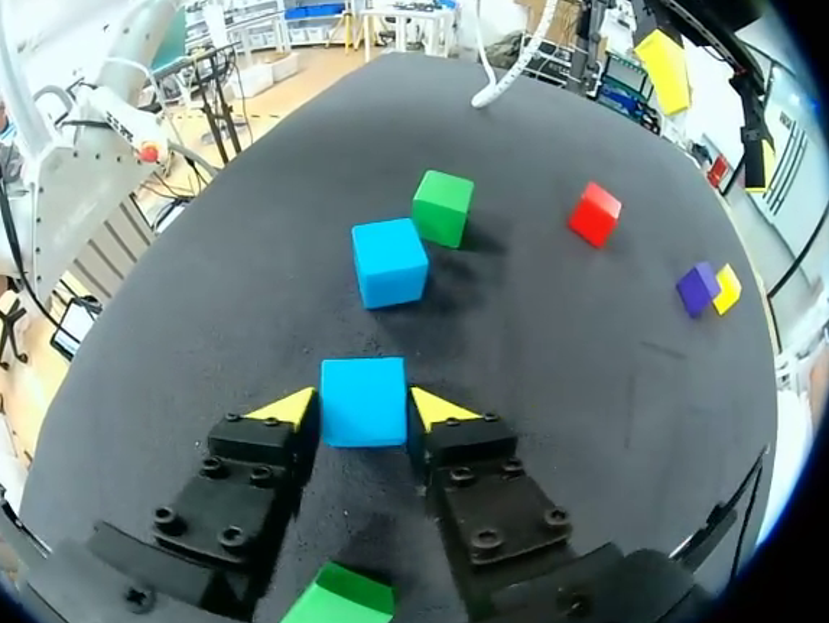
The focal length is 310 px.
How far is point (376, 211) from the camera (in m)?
0.195
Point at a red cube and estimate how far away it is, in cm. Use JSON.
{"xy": [592, 220], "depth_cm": 16.7}
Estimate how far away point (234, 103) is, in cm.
223.6
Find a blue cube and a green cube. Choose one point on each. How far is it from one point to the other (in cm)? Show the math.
Blue cube: pixel (390, 259), depth ≈ 13.4 cm
Green cube: pixel (442, 198), depth ≈ 15.8 cm
Gap across the image ≈ 4.6 cm
Depth gap = 15.8 − 13.4 = 2.4 cm
Distance = √(gap across the image² + depth gap²) = √(4.6² + 2.4²) = 5.2 cm
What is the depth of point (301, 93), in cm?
222.6
